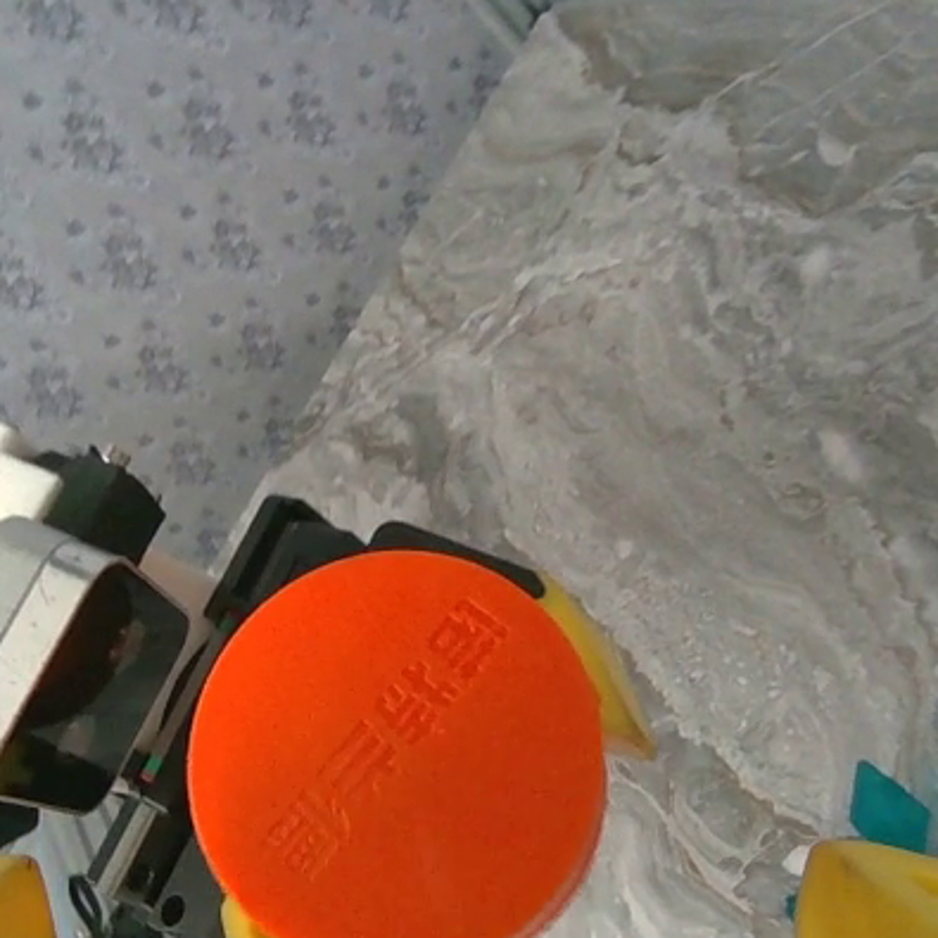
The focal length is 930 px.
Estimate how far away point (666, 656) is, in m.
0.442
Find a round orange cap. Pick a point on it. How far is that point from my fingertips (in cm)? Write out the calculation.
Where the fingertips would meet: pixel (424, 893), depth ≈ 9.3 cm
Round orange cap: pixel (397, 765), depth ≈ 10.6 cm
Forward = object depth - fingertip depth = 10.6 - 9.3 = 1.3 cm
Right of the fingertips ≈ -0.3 cm
Down from the fingertips ≈ -1.0 cm
Total distance = √(forward² + right² + down²) = √(1.3² + (-0.3)² + (-1.0)²) = 1.7 cm
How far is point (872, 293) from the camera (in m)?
0.437
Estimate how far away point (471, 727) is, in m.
0.106
